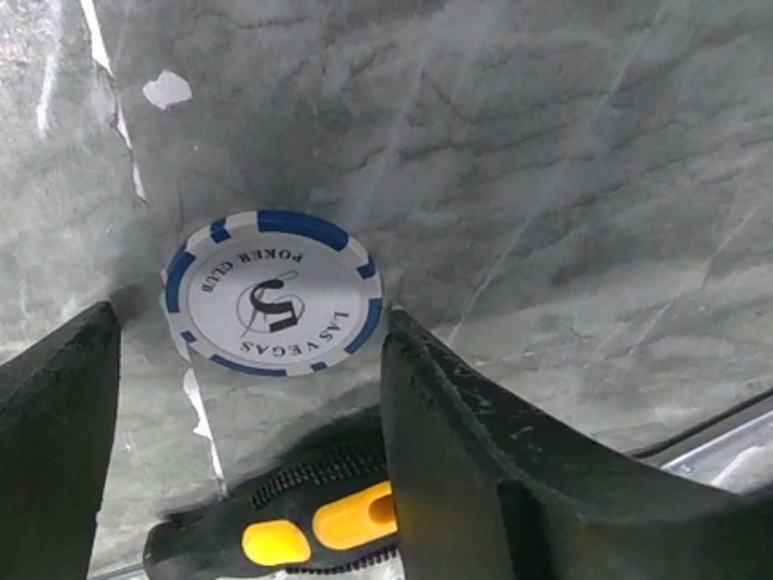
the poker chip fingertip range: 1.4 centimeters
